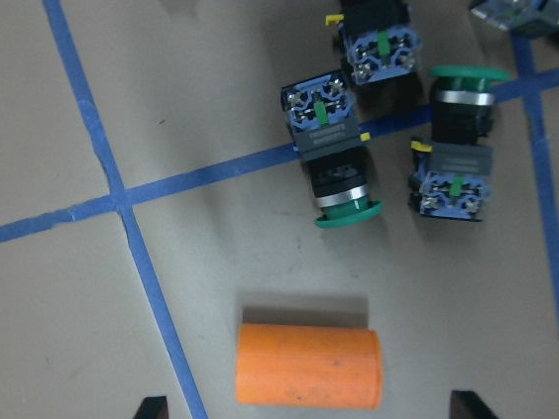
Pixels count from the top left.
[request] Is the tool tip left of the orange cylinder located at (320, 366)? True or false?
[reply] true
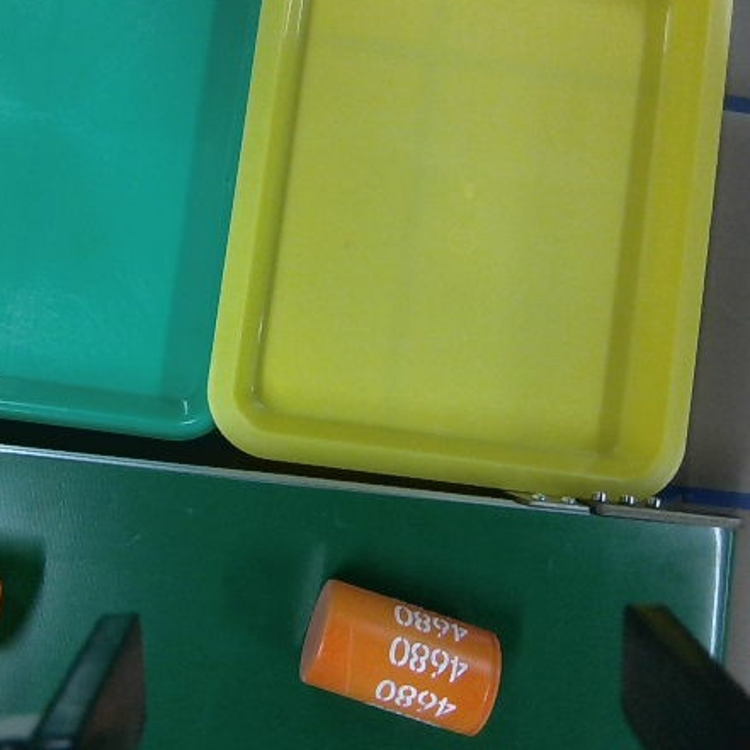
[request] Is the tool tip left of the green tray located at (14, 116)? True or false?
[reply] false
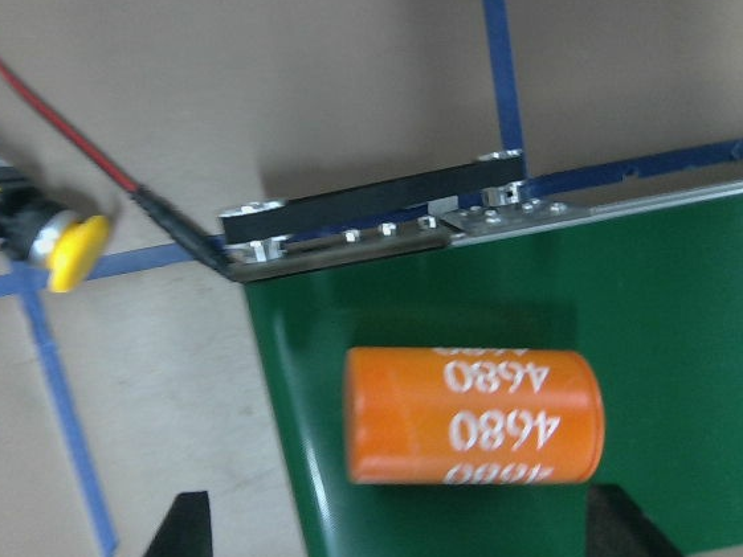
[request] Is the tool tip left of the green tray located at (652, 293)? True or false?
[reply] true
